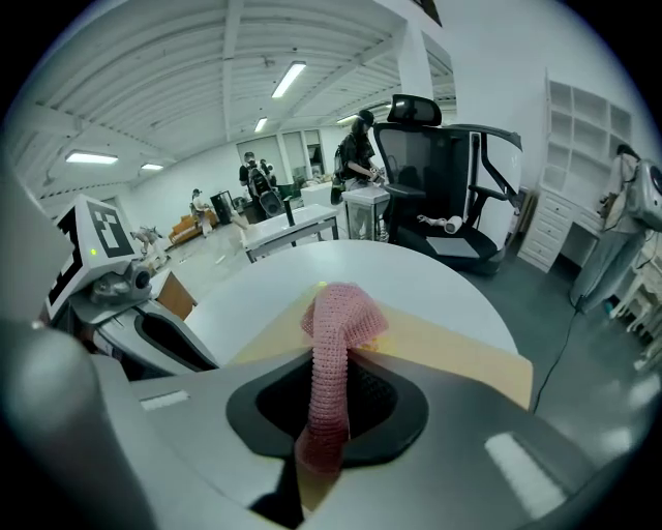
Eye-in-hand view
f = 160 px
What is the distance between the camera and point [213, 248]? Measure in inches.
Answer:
I'd estimate 123.3 in.
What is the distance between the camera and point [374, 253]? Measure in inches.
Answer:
I'd estimate 11.6 in.
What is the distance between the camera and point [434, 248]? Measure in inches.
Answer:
I'd estimate 24.6 in.
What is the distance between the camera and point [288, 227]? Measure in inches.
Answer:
I'd estimate 40.3 in.
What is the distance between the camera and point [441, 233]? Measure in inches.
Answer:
I'd estimate 29.7 in.
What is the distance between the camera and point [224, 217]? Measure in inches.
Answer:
I'd estimate 174.8 in.
